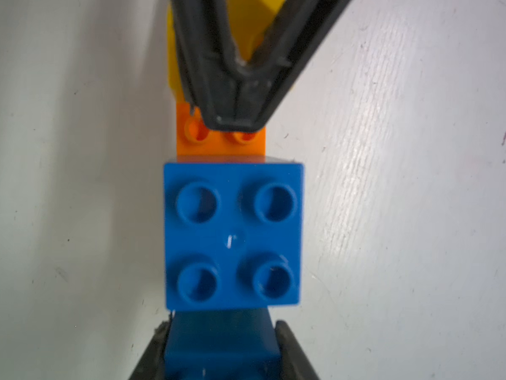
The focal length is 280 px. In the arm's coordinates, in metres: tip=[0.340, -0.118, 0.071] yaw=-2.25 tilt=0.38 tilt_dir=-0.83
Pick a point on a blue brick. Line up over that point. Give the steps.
Blue brick: pixel (220, 367)
Where the gripper would land: (224, 335)
Offset right in the image ≈ -0.003 m
Offset up in the image ≈ 0.007 m, ignoring height (the point only appears below the landing spot because of the viewpoint)
Image right, in the arm's axes = (cos(yaw), sin(yaw)) = (cos(-2.25), sin(-2.25)) = (-0.628, -0.778)
Image up, in the arm's axes = (-sin(yaw), cos(yaw)) = (0.778, -0.628)
Move = offset right × image right + offset up × image up = -0.003 × (-0.628, -0.778) + 0.007 × (0.778, -0.628) = (0.007, -0.002) m
Goal = tip + move = (0.340, -0.118) + (0.007, -0.002) = (0.347, -0.120) m
Length of the move = √(0.007² + (-0.002)²) = 0.007 m
Lined up to begin with (within 0.02 m)? 0.007 < 0.02, so yes
